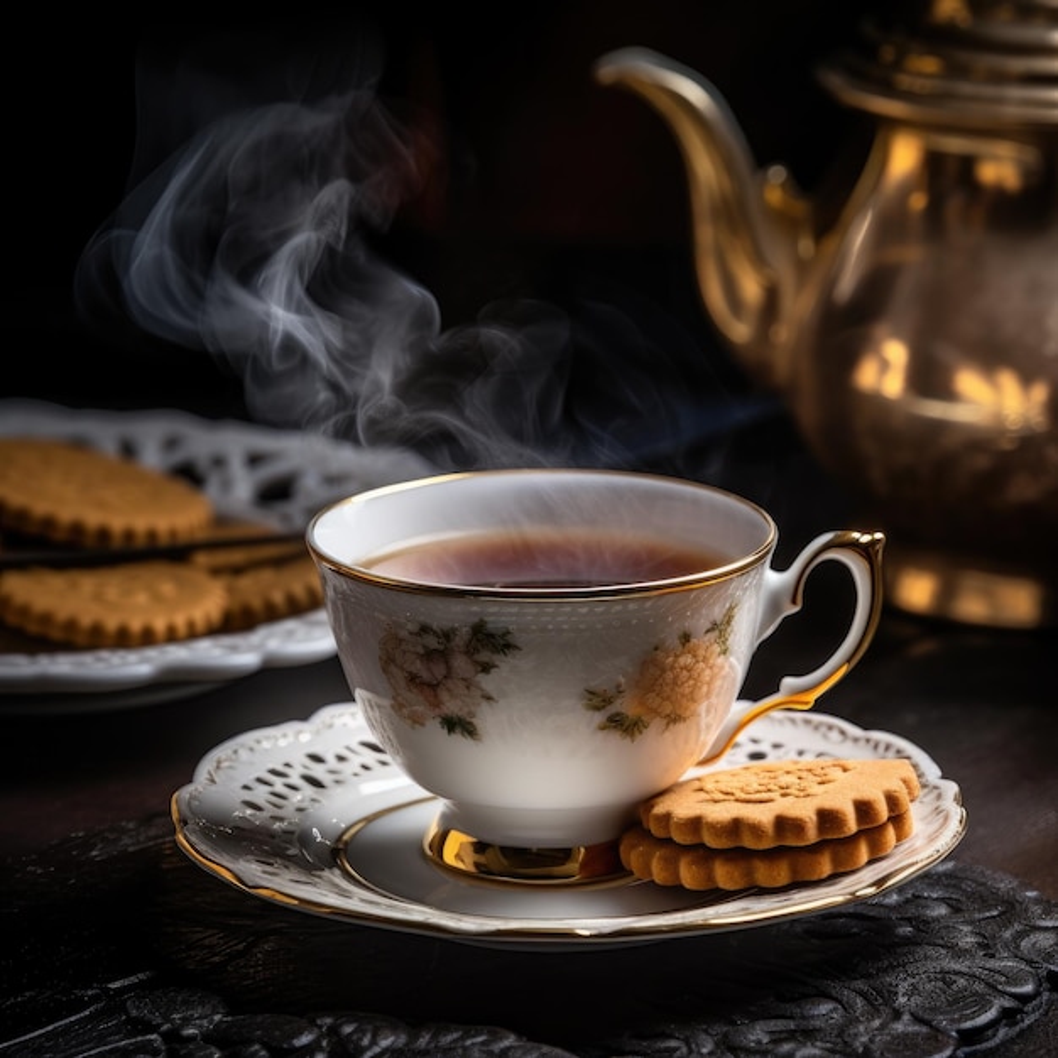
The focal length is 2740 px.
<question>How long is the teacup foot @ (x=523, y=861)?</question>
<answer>4.0 centimeters</answer>
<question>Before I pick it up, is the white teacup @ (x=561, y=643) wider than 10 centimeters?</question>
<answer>no</answer>
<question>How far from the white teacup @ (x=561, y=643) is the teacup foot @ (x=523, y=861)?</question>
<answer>4.9 centimeters</answer>
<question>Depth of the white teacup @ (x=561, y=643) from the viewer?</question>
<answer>50.4 centimeters</answer>
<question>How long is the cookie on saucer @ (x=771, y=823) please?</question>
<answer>5.5 centimeters</answer>
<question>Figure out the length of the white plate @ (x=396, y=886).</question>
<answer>14.6 centimeters</answer>
